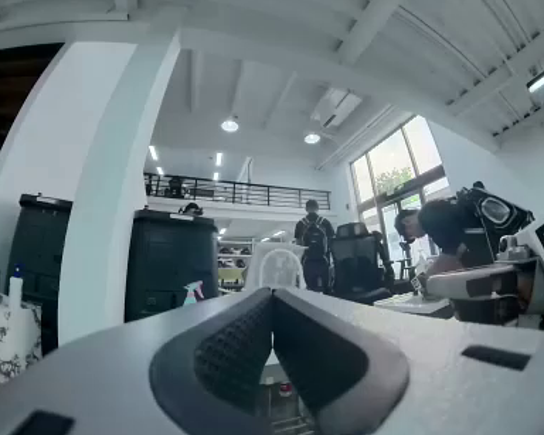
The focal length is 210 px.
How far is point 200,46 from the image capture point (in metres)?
1.300

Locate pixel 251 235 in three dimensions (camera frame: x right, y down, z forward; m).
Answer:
(-0.600, 0.547, 6.284)

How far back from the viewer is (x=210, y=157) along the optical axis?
6.315 m

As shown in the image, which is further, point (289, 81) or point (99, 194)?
point (289, 81)

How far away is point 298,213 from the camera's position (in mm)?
6542

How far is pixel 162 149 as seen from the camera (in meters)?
5.840

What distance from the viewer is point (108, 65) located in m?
1.362

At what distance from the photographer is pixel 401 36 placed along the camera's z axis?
57.11 inches

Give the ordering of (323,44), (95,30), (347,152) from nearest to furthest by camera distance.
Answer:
(95,30)
(323,44)
(347,152)

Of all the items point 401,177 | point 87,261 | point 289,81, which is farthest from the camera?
point 401,177

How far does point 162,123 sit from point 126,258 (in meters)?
5.866

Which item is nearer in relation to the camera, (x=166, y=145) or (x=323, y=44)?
(x=323, y=44)

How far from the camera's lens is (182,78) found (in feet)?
13.976

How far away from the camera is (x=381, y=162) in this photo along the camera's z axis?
574.6 centimetres

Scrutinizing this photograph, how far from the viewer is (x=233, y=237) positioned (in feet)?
20.128

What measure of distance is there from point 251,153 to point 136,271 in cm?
553.5

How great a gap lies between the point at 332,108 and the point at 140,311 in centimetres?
586.9

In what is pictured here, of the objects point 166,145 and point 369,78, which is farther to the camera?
point 166,145

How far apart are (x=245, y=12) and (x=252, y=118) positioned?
14.368 feet

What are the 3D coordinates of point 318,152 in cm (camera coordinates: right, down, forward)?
(152.9, -212.3, 672.1)

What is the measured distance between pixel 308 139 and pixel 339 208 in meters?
2.384

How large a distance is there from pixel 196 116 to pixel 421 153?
6.144 m

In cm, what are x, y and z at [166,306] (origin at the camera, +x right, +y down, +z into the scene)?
(-54.5, 48.1, 103.3)
